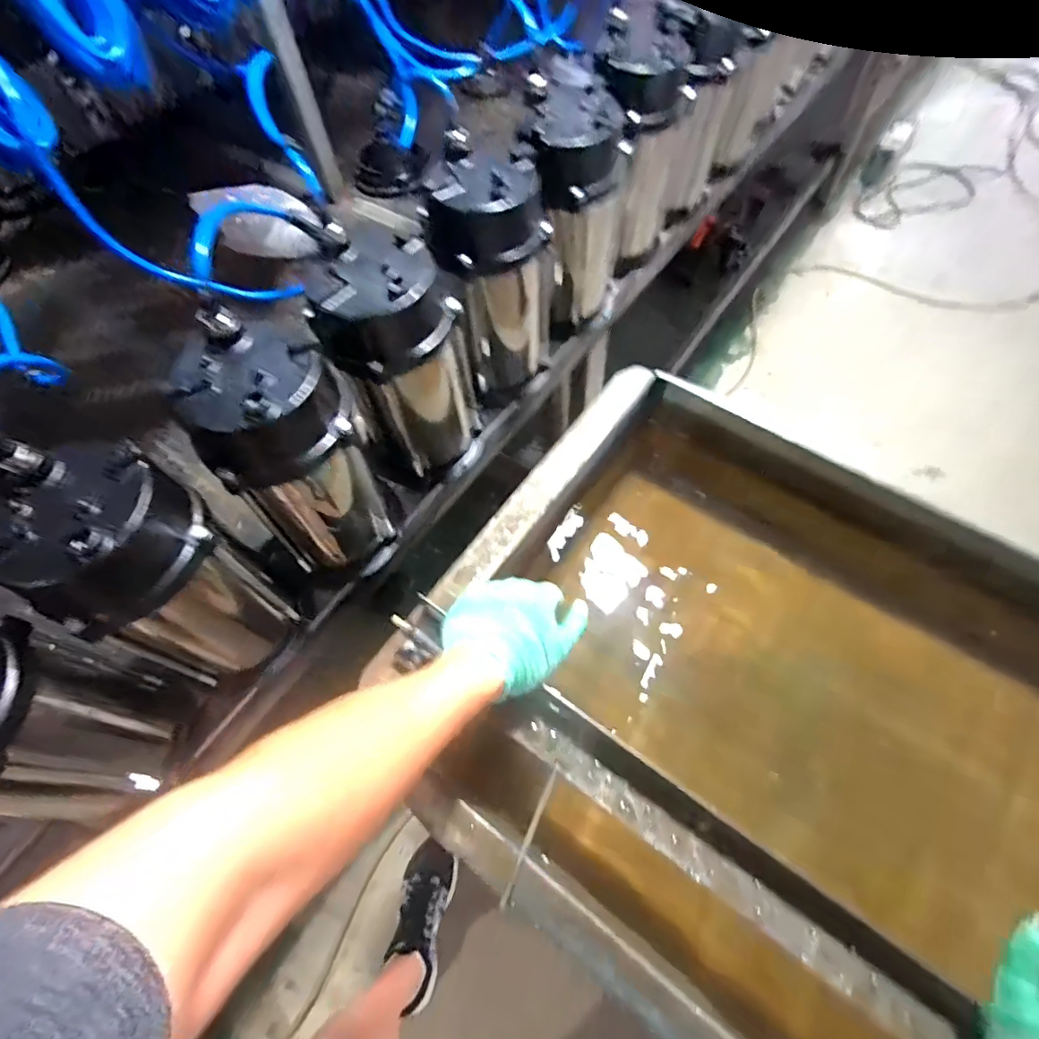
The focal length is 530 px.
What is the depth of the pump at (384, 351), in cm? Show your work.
Edges: (316, 261), (454, 467)
Physical size ≈ 25.5 cm
Apparent size = √((454 − 316)² + (467 − 261)²) = 248 px
Depth = focal length × physical size / apparent size = 530 × 25.5 / 248 = 54.5 cm
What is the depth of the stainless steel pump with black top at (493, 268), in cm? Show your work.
Edges: (452, 132), (512, 400)
Physical size ≈ 31.4 cm
Apparent size = √((512 − 452)² + (400 − 132)²) = 275 px
Depth = focal length × physical size / apparent size = 530 × 31.4 / 275 = 60.5 cm
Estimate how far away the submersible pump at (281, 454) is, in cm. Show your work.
Edges: (193, 335), (394, 537)
Physical size ≈ 26.8 cm
Apparent size = √((394 − 193)² + (537 − 335)²) = 285 px
Depth = focal length × physical size / apparent size = 530 × 26.8 / 285 = 49.8 cm
